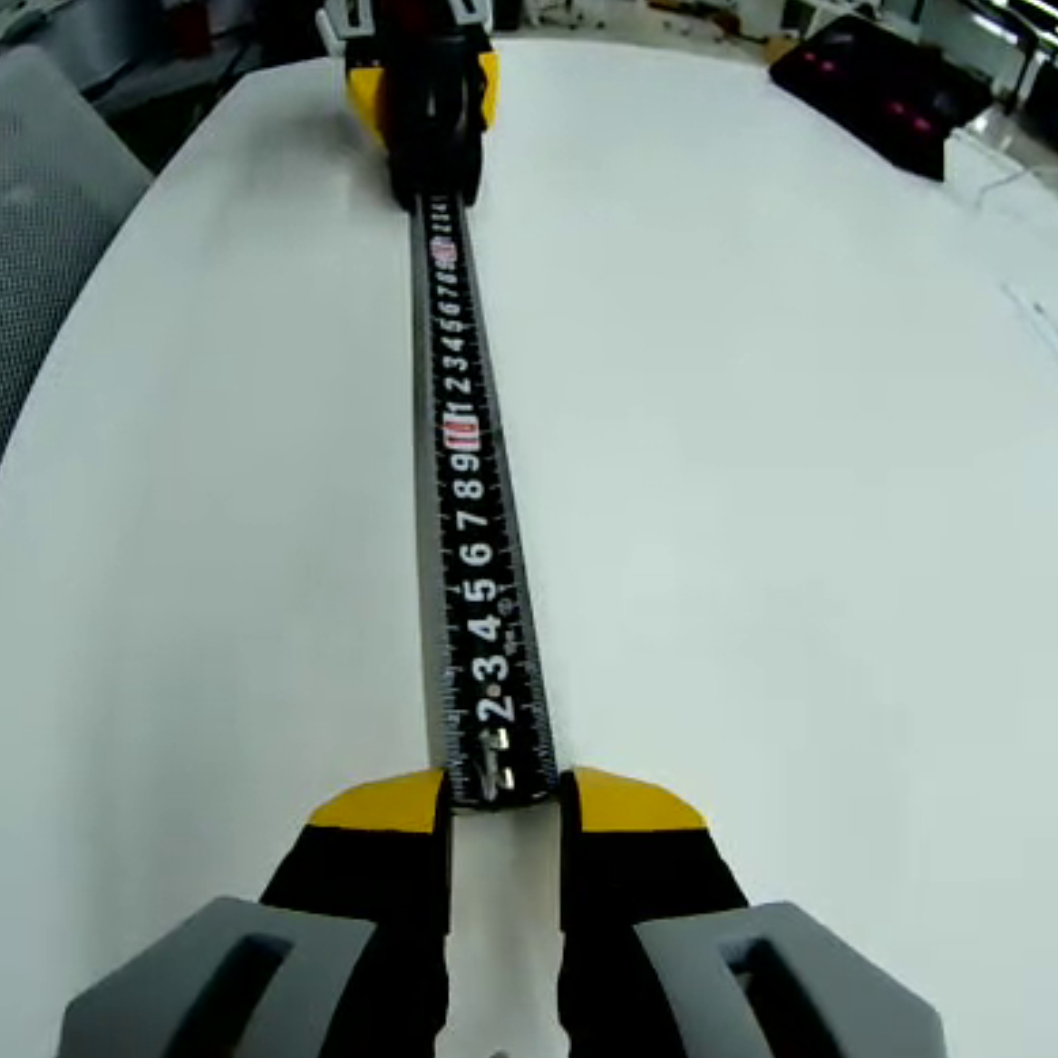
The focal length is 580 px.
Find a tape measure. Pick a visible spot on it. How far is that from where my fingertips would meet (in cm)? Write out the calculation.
Where the fingertips would meet: pixel (526, 746), depth ≈ 12.5 cm
Tape measure: pixel (480, 635), depth ≈ 13.7 cm
Ahead = object depth − fingertip depth = 13.7 − 12.5 = 1.2 cm
Right of the fingertips ≈ -1.1 cm
Down from the fingertips ≈ -2.5 cm
Distance = √(ahead² + right² + down²) = √(1.2² + (-1.1)² + (-2.5)²) = 3.0 cm
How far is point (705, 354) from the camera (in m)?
0.20
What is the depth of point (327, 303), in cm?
21.5
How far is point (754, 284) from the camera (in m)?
0.23
